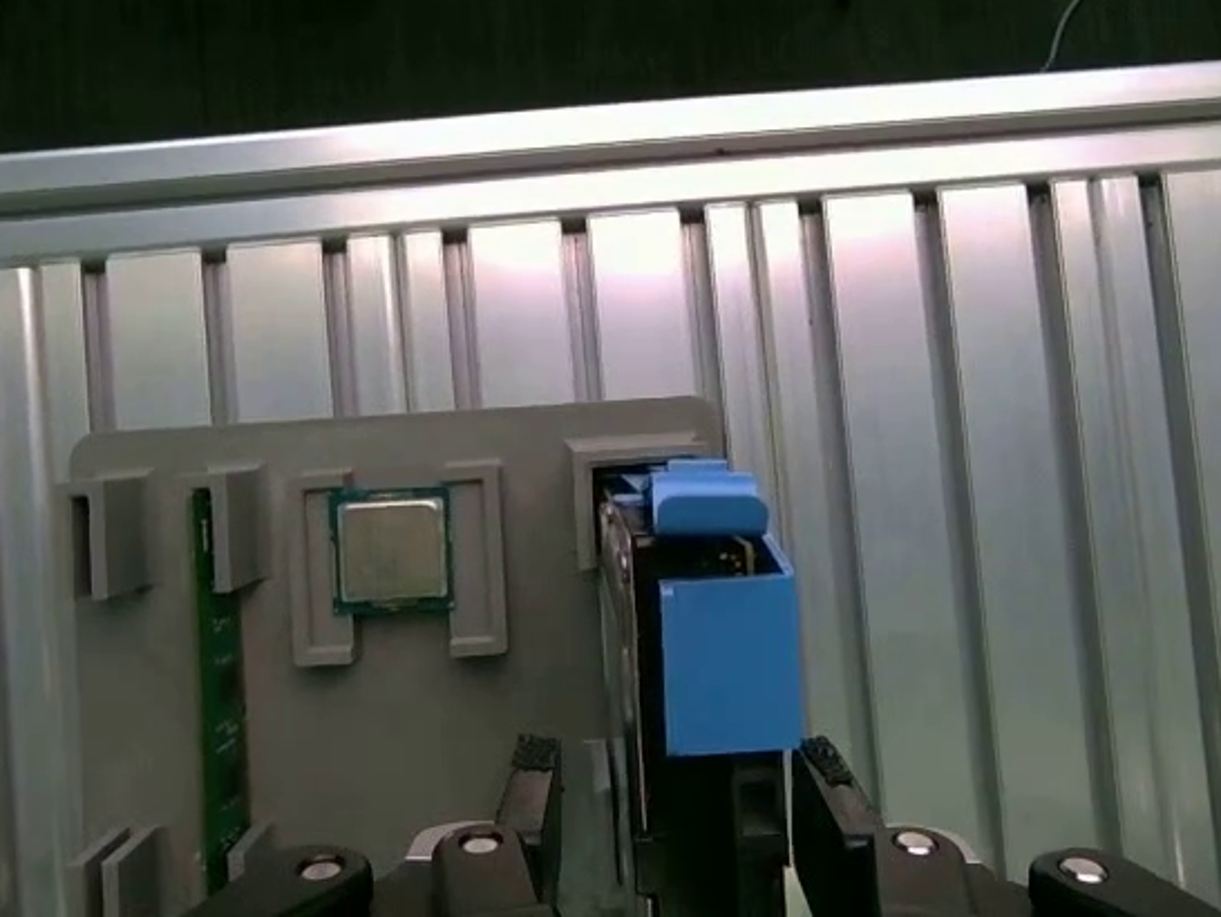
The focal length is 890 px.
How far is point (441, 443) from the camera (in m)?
0.279
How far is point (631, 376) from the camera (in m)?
0.289
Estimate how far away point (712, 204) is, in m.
0.294
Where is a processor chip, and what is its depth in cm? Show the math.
Position in the image: (387, 535)
Edge pixels: (389, 493), (393, 609)
Apparent size = √((393 − 389)² + (609 − 493)²) = 116 px
Physical size ≈ 3.5 cm
Depth = focal length × physical size ÷ apparent size = 890 × 3.5 ÷ 116 = 26.9 cm
